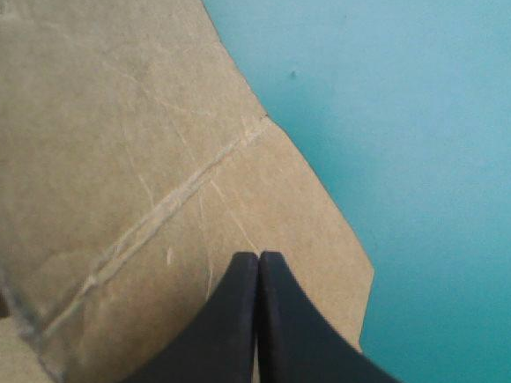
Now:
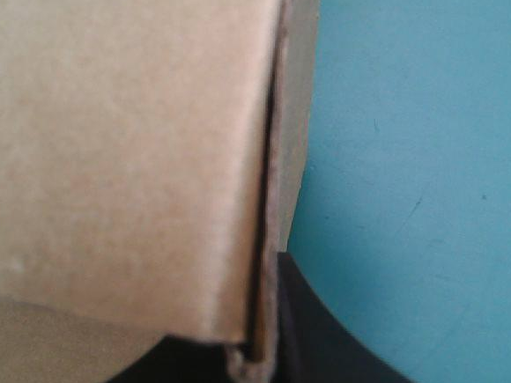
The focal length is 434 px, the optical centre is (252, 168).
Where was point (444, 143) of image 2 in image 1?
[239, 24]
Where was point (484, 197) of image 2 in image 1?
[294, 77]
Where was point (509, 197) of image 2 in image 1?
[319, 70]
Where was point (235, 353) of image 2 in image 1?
on the gripper
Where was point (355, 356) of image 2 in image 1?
on the gripper
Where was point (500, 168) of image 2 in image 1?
[304, 39]
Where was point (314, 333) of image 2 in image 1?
on the gripper
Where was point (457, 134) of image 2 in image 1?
[251, 8]
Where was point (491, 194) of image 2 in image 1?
[300, 71]
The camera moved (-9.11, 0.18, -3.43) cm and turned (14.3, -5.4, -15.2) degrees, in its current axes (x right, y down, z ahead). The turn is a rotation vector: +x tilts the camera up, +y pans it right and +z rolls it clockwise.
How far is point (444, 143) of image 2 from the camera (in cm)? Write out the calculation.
In image 1: (239, 24)
Lens distortion: small
With the camera's turn undone = (239, 24) rotated by (-14.3, 5.4, 15.2) degrees = (302, 143)
Disparity in x = 302 - 444 = -142 px
Pixels from centre = 302 - 252 = 50 px
Depth = (focal length · move right - pixels from centre · move ahead) / disparity = (434 · (-9.11) - 50 · (-3.43)) / (-142) = (-3953.74 - (-171.5)) / (-142) = -3782.24 / (-142) = 26.6 cm
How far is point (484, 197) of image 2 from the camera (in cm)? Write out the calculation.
In image 1: (294, 77)
Lens distortion: small
With the camera's turn undone = (294, 77) rotated by (-14.3, 5.4, 15.2) degrees = (343, 204)
Disparity in x = 343 - 484 = -141 px
Pixels from centre = 343 - 252 = 91 px
Depth = (focal length · move right - pixels from centre · move ahead) / disparity = (434 · (-9.11) - 91 · (-3.43)) / (-141) = (-3953.74 - (-312.13)) / (-141) = -3641.61 / (-141) = 25.8 cm
